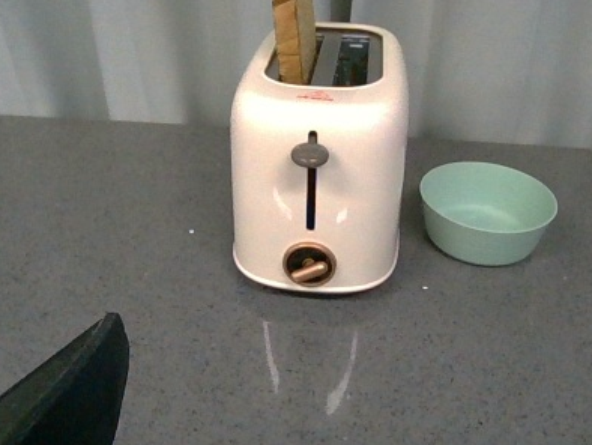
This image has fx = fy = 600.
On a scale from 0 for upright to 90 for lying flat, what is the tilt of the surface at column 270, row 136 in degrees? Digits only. 11
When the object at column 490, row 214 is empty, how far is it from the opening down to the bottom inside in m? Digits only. 0.04
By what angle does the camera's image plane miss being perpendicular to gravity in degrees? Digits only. 58
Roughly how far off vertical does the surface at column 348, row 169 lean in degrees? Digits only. 1
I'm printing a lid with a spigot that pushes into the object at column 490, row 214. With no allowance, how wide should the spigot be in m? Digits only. 0.11
